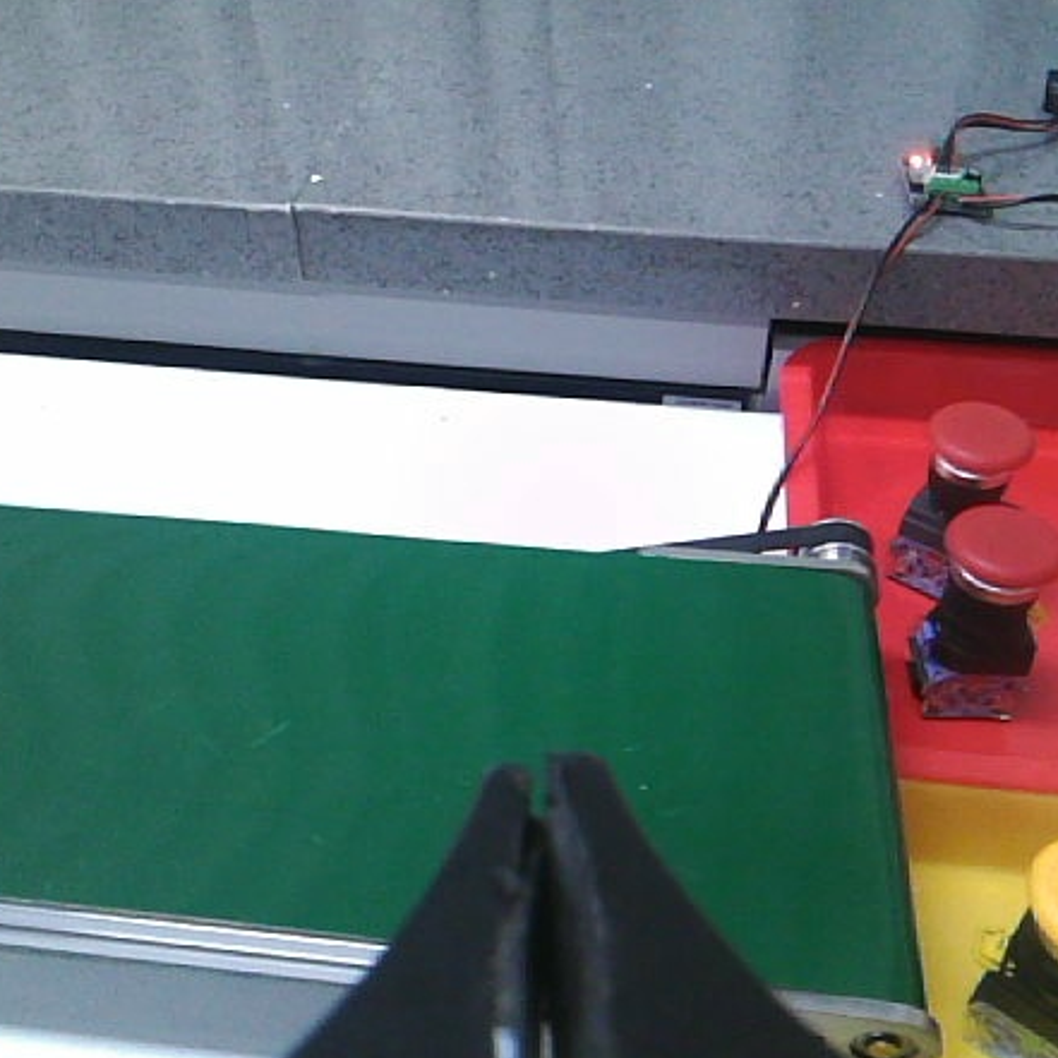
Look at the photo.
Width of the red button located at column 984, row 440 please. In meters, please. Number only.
0.035
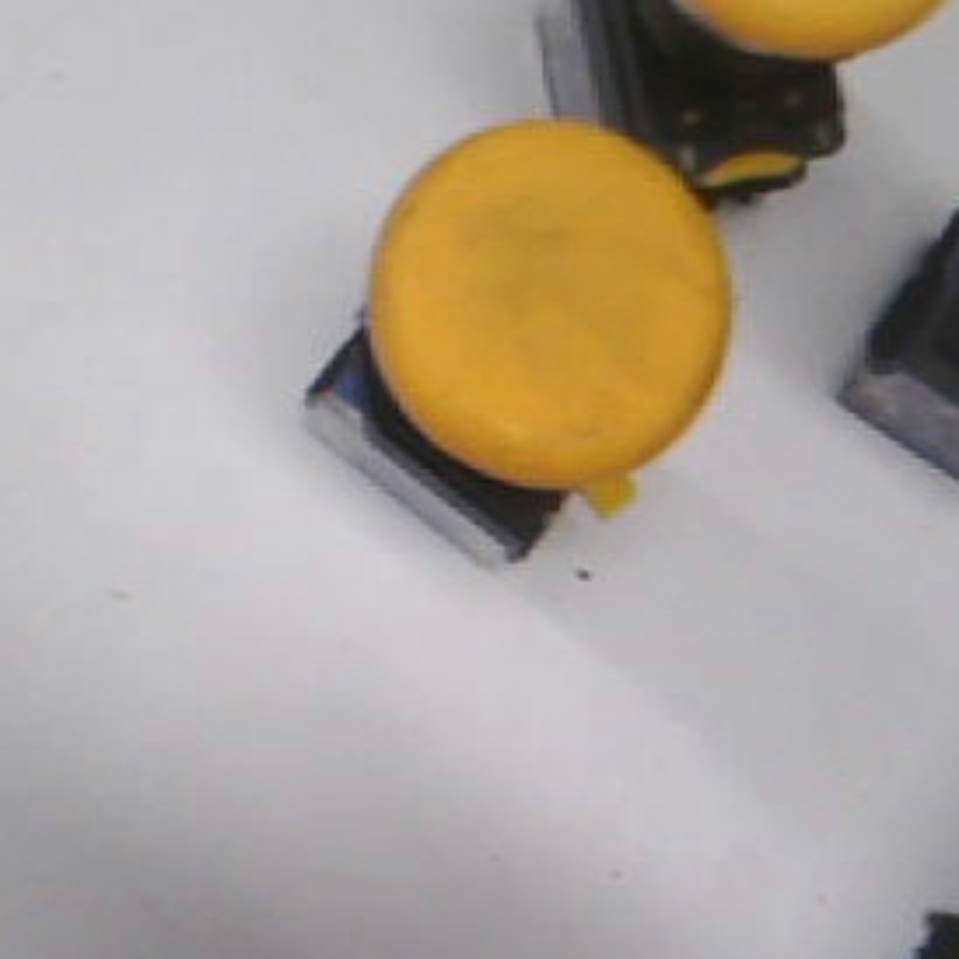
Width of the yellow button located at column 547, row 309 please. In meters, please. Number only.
0.037
